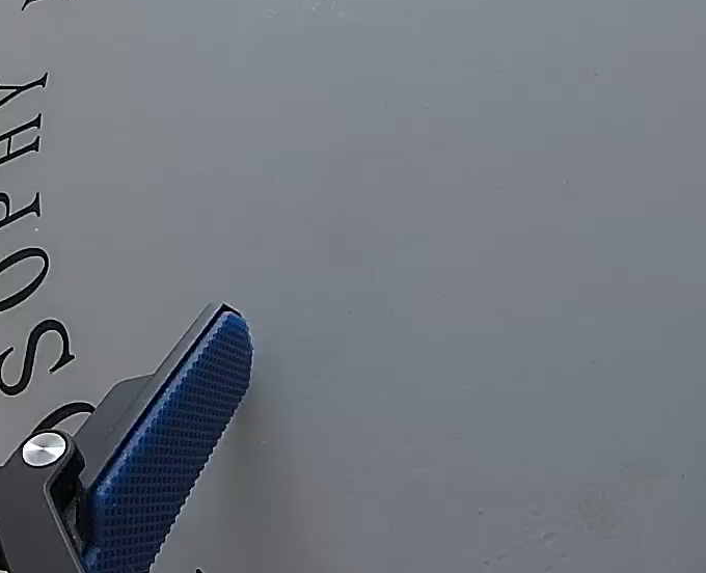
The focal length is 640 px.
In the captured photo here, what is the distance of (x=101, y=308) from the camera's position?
0.445ft

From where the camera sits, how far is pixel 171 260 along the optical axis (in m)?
0.136

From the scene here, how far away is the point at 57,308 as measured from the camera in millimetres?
138

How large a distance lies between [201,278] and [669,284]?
9.4 cm

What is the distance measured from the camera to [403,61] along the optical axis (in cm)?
14.5

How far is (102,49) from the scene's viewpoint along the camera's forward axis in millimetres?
171

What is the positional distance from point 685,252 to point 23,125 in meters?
0.175

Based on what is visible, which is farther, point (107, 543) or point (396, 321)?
point (396, 321)

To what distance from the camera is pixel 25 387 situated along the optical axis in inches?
5.20

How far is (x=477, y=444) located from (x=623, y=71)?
0.090 metres

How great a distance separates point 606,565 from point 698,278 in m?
0.057

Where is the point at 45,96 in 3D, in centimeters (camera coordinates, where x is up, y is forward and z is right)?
(4.9, 16.9, -9.4)

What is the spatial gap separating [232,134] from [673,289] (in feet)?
0.337

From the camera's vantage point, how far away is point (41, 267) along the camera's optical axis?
5.67 inches

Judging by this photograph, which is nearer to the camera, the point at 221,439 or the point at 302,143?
the point at 221,439

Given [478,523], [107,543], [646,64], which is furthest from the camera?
[646,64]

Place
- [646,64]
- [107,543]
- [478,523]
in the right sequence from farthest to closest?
[646,64] → [478,523] → [107,543]

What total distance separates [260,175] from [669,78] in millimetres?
96

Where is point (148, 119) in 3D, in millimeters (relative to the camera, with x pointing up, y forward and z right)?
(39, 155, -54)

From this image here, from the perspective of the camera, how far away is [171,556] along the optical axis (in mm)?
112

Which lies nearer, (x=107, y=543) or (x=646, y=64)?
(x=107, y=543)

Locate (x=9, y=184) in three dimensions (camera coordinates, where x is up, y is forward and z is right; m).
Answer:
(0.022, 0.158, -0.097)

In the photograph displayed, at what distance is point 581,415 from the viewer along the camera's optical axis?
10.6 cm
